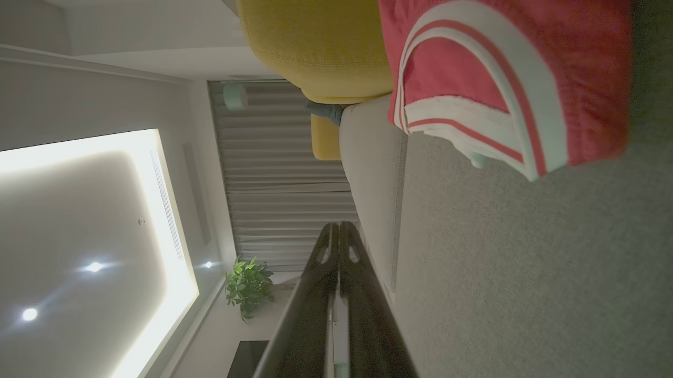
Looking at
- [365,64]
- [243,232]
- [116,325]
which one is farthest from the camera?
[243,232]

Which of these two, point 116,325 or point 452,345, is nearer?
point 452,345

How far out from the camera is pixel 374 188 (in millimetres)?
768

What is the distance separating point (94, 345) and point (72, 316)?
376mm

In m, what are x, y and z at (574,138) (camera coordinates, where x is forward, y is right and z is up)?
(0.094, 0.088, 0.027)

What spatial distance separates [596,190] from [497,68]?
72 mm

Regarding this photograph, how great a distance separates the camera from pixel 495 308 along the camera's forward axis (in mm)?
184

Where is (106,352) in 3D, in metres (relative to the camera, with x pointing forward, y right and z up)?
(2.235, -2.067, -1.281)

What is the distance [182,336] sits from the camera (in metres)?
3.174

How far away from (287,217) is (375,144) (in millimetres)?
3457

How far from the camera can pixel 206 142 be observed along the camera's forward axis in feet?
11.817

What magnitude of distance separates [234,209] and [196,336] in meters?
1.790

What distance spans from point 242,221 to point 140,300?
171.1cm

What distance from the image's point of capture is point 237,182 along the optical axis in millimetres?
3865

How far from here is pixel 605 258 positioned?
0.112m

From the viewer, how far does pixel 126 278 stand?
2.492 metres

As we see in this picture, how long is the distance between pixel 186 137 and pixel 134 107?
3.068 feet

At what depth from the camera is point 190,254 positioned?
354.6 centimetres

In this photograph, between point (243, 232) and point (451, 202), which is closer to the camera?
point (451, 202)

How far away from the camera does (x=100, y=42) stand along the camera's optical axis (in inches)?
61.41

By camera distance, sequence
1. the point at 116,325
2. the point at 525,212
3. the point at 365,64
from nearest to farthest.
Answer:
the point at 525,212, the point at 365,64, the point at 116,325

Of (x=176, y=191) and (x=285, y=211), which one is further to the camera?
(x=285, y=211)

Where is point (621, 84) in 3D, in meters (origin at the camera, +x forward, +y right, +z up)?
(0.086, 0.101, 0.045)
